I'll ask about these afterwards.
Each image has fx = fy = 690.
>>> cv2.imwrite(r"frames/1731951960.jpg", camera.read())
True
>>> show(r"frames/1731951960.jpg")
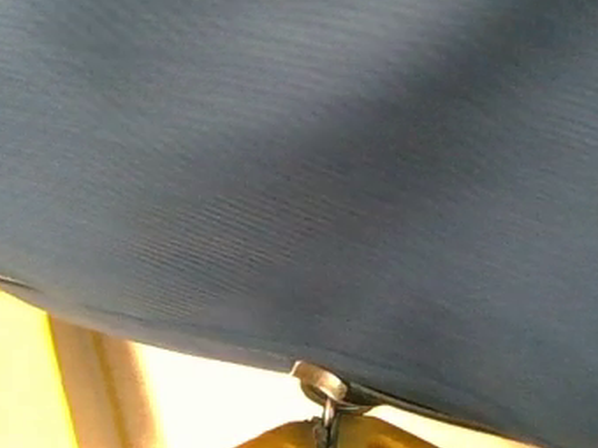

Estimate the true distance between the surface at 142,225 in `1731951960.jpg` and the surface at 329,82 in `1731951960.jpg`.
Roughly 3.0 cm
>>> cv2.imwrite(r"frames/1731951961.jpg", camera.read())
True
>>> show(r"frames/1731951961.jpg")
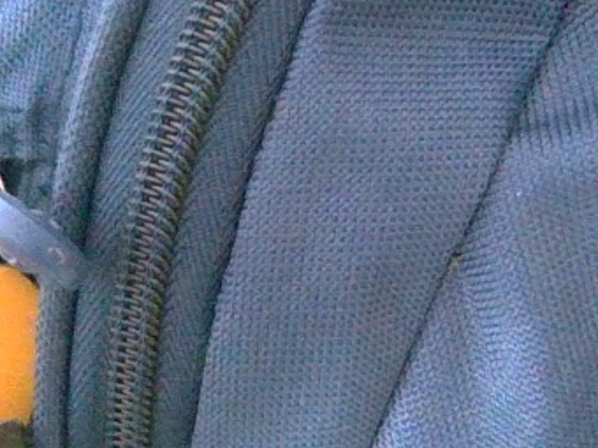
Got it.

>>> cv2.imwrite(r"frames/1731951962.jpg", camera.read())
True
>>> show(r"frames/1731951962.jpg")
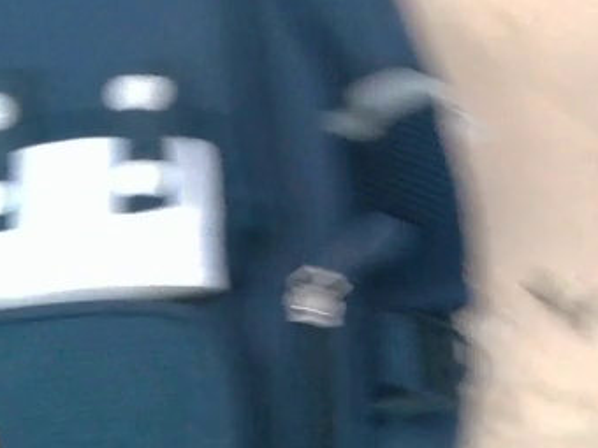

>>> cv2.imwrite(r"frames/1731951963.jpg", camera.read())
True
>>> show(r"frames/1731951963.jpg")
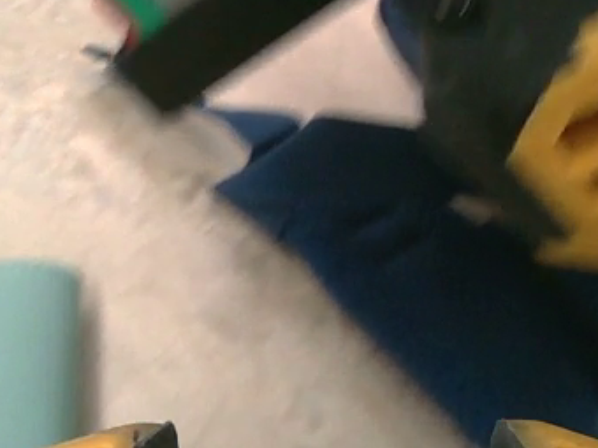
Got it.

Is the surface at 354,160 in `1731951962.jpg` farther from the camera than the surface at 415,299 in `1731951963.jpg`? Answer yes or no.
Yes
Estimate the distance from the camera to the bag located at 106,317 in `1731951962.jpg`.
Roughly 22.3 cm
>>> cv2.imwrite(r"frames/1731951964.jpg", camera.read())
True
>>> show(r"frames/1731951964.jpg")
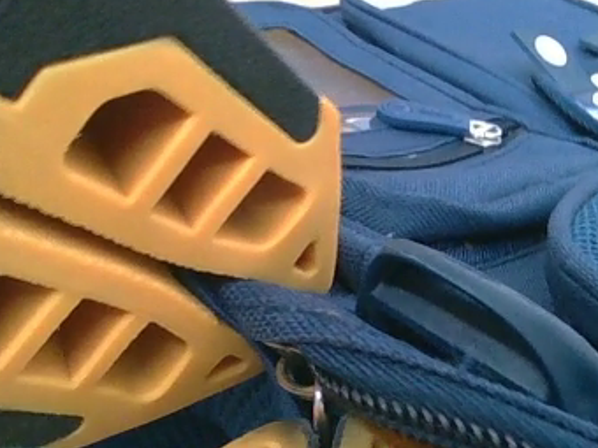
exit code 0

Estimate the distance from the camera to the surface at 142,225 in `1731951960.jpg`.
Roughly 7.9 cm
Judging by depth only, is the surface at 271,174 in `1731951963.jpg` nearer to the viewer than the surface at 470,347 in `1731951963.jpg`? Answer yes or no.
No
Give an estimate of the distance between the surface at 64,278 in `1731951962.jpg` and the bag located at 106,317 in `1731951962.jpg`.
Roughly 2.3 cm
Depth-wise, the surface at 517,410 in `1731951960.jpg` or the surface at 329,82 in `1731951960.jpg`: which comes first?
The surface at 329,82 in `1731951960.jpg`
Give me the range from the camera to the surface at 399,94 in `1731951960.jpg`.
Roughly 6.1 cm
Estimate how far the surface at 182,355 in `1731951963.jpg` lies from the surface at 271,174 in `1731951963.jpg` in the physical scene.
Roughly 6.7 cm
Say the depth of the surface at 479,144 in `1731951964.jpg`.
Roughly 22.2 cm
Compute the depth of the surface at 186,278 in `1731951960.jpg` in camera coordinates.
Roughly 8.3 cm
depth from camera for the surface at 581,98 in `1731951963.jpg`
Roughly 7.2 cm
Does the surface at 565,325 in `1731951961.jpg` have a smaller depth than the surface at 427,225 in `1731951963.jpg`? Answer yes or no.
Yes
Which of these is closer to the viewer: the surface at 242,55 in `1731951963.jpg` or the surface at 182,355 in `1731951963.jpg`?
The surface at 242,55 in `1731951963.jpg`
